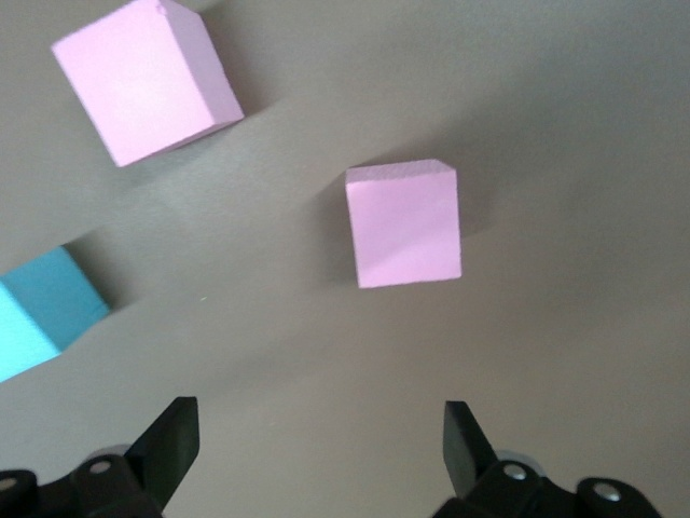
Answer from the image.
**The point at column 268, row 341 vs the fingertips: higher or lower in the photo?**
In the photo, the point at column 268, row 341 appears higher than the fingertips.

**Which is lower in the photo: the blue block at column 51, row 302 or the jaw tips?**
The jaw tips are lower in the photo.

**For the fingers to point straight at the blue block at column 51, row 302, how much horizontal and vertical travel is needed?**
Move 187 mm left and 27 mm up to align with the blue block at column 51, row 302.

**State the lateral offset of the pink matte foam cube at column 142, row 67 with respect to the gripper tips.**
About 92 mm left, I think.

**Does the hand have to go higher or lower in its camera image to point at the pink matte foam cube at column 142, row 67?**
Shift up.

